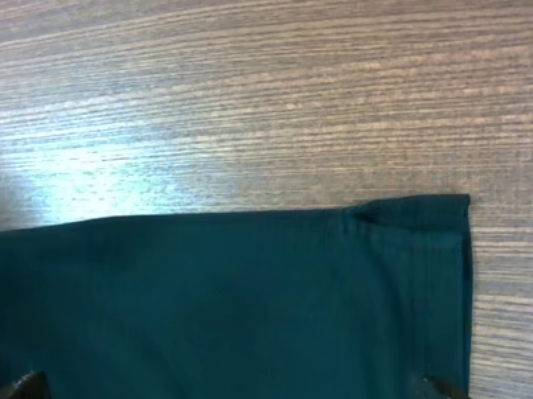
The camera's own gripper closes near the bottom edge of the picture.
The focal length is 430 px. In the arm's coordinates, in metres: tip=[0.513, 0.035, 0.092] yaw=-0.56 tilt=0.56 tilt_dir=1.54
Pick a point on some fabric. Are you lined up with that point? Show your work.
Fabric: at (232, 334)
Going straight down, the gripper lands at: (307, 326)
Error right in the image ~ -0.036 m
Error up in the image ~ -0.007 m
Image right, in the arm's axes = (cos(yaw), sin(yaw)) = (cos(-0.56), sin(-0.56)) = (0.847, -0.531)
Image up, in the arm's axes = (-sin(yaw), cos(yaw)) = (0.531, 0.847)
Move = error right * image right + error up * image up = -0.036 * (0.847, -0.531) + (-0.007) * (0.531, 0.847) = (-0.034, 0.013) m
Goal = tip + move = (0.513, 0.035) + (-0.034, 0.013) = (0.479, 0.048) m
Distance to move = sqrt((-0.034)**2 + 0.013**2) = 0.036 m
Lined up (within 0.02 m)? 0.036 >= 0.02, so no
